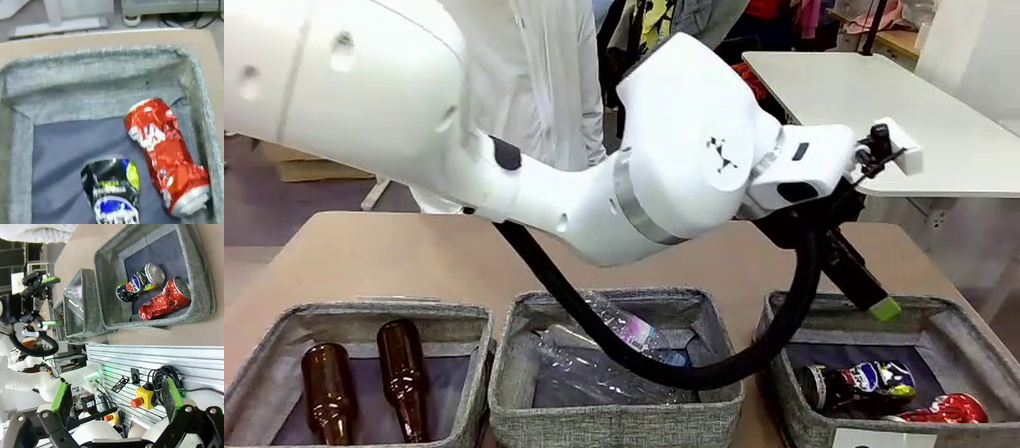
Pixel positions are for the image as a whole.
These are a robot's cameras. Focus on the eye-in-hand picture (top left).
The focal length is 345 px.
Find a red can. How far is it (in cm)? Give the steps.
Pixel: (165, 157)
Edges: (141, 102), (197, 210)
Apparent size = √((197 - 141)² + (210 - 102)²) = 122 px
Physical size ≈ 12.9 cm
Depth = focal length · physical size / apparent size = 345 · 12.9 / 122 = 36.5 cm
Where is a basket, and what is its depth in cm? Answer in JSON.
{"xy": [5, 155], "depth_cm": 36.2}
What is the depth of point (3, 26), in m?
1.527
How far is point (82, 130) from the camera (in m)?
0.400
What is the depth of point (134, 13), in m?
1.480
